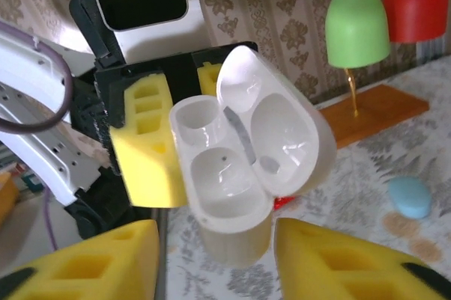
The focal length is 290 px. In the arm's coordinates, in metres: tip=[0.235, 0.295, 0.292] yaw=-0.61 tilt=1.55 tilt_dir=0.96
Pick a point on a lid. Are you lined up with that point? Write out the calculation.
Lid: at (265, 108)
Spot straight below the gripper: (217, 233)
Gap right in the picture ≈ 0.025 m
Gap up in the picture ≈ 0.004 m
Picture right, in the arm's axes = (cos(yaw), sin(yaw)) = (cos(-0.61), sin(-0.61)) = (0.820, -0.573)
Picture up, in the arm's axes = (-sin(yaw), cos(yaw)) = (0.573, 0.820)
Move = gap right × picture right + gap up × picture up = 0.025 × (0.820, -0.573) + 0.004 × (0.573, 0.820) = (0.023, -0.011) m
Goal = tip + move = (0.235, 0.295) + (0.023, -0.011) = (0.258, 0.284) m
Distance to move = √(0.023² + (-0.011)²) = 0.025 m
Lined up (within 0.02 m)? 0.025 ≥ 0.02, so no
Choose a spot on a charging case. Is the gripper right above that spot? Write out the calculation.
Charging case: at (255, 144)
Spot straight below the gripper: (217, 233)
Gap right in the picture ≈ 0.019 m
Gap up in the picture ≈ 0.000 m
Picture right, in the arm's axes = (cos(yaw), sin(yaw)) = (cos(-0.61), sin(-0.61)) = (0.820, -0.573)
Picture up, in the arm's axes = (-sin(yaw), cos(yaw)) = (0.573, 0.820)
Move = gap right × picture right + gap up × picture up = 0.019 × (0.820, -0.573) + 0.000 × (0.573, 0.820) = (0.016, -0.011) m
Goal = tip + move = (0.235, 0.295) + (0.016, -0.011) = (0.251, 0.284) m
Distance to move = √(0.016² + (-0.011)²) = 0.019 m
Lined up (within 0.02 m)? 0.019 < 0.02, so yes
